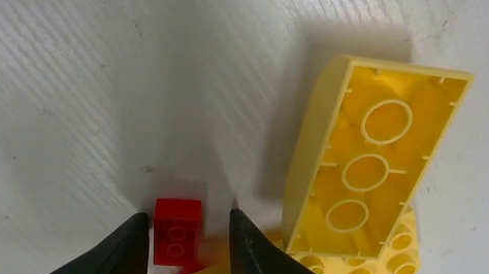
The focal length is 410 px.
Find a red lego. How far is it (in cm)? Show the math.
Location: (178, 216)
Opposite edges: (154, 232), (201, 232)
Span in pixels = 201 − 154 = 47 px
Real span ≈ 1.7 cm
Depth = focal length × real span / span in pixels = 410 × 1.7 / 47 = 14.8 cm
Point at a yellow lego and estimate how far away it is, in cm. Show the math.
Location: (379, 115)
Opposite edges: (303, 124), (418, 182)
Span in pixels = √((418 − 303)² + (182 − 124)²) = 129 px
Real span ≈ 3.6 cm
Depth = focal length × real span / span in pixels = 410 × 3.6 / 129 = 11.4 cm
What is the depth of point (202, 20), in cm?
11.1
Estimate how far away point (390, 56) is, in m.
0.117
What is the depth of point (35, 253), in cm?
16.1
